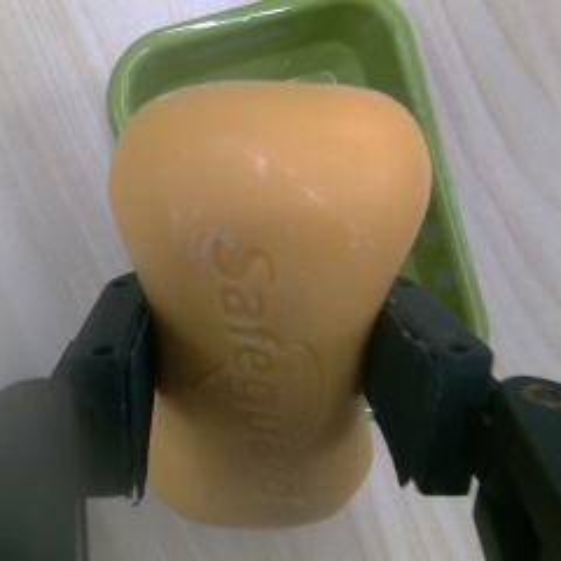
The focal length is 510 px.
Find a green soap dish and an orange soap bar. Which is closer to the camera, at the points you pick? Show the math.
Green soap dish: pixel (340, 40), depth ≈ 16.6 cm
Orange soap bar: pixel (272, 174), depth ≈ 6.8 cm
Comparison: 6.8 < 16.6
Answer: orange soap bar
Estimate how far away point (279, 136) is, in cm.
6.9
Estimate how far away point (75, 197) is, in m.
0.18
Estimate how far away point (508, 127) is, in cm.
18.8
